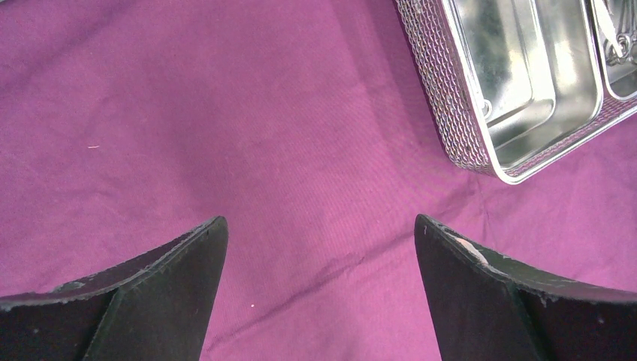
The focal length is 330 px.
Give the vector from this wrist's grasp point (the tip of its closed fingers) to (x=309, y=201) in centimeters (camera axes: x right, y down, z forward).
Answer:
(-1.1, -0.1, 14.5)

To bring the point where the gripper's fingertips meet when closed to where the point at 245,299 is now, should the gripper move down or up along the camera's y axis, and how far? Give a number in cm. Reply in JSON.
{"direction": "down", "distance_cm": 8.6}

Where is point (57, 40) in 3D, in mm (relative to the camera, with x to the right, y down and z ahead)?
(-185, -98, 224)

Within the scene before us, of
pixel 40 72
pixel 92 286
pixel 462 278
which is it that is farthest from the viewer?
pixel 40 72

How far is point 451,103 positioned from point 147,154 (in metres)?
0.253

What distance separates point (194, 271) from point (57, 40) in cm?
22.3

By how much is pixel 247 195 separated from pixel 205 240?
0.520ft

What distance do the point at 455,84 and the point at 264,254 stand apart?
0.216 metres

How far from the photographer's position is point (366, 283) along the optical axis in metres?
0.322

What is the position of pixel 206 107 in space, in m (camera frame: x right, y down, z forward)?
(-0.093, -0.059, 0.259)

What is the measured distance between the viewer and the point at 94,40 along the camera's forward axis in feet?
0.755

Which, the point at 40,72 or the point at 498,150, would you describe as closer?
the point at 40,72

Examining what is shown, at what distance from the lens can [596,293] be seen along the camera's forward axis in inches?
2.37

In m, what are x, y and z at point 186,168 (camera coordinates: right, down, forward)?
(-0.110, -0.010, 0.260)

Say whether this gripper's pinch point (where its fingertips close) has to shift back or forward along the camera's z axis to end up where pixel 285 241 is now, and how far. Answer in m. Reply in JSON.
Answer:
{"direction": "forward", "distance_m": 0.142}

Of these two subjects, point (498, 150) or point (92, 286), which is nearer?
point (92, 286)

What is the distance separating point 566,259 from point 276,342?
369 millimetres

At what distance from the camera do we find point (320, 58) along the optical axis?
0.282 m

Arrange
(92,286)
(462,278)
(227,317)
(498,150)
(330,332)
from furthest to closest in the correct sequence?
(498,150) → (330,332) → (227,317) → (462,278) → (92,286)

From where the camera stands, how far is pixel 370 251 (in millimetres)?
319

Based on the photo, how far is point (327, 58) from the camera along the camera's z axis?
283 millimetres

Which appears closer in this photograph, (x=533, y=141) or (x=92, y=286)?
(x=92, y=286)

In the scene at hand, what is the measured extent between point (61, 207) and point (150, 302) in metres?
0.215

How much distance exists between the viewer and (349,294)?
318 millimetres

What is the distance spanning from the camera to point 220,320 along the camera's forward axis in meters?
0.282

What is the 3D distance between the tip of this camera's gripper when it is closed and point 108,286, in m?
0.090

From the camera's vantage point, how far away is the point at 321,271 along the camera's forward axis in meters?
0.306
